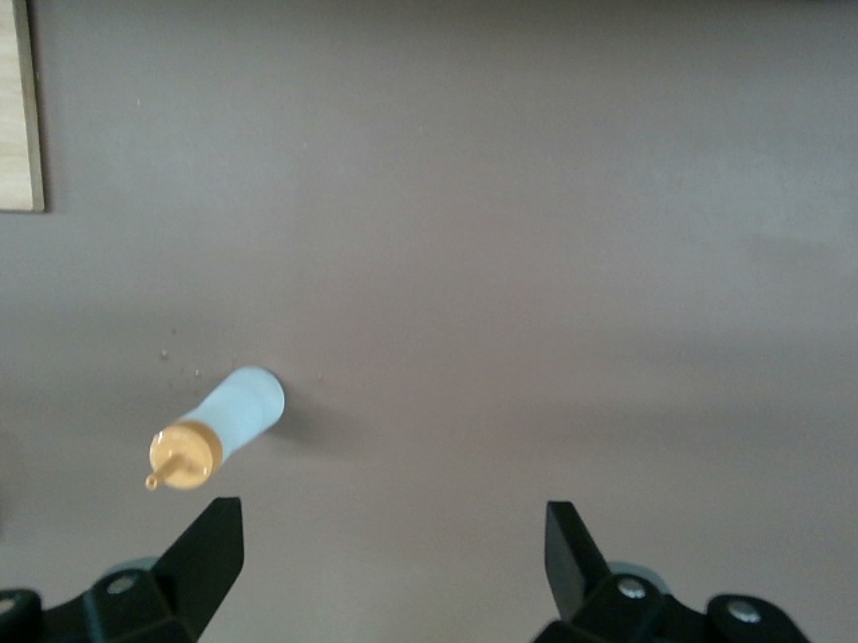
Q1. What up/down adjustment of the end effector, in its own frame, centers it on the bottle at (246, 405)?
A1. 5.6cm down.

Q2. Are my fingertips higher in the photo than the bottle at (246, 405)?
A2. No.

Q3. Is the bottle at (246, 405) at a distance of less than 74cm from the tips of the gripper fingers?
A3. Yes.

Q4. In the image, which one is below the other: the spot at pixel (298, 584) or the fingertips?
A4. The spot at pixel (298, 584).

